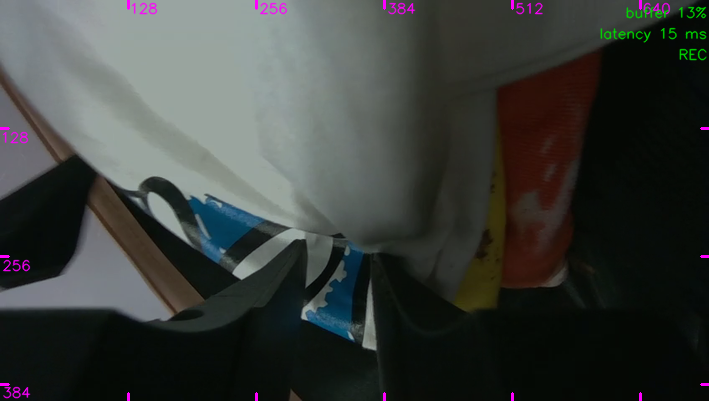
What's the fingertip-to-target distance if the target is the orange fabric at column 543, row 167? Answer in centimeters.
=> Approximately 8.2 centimetres.
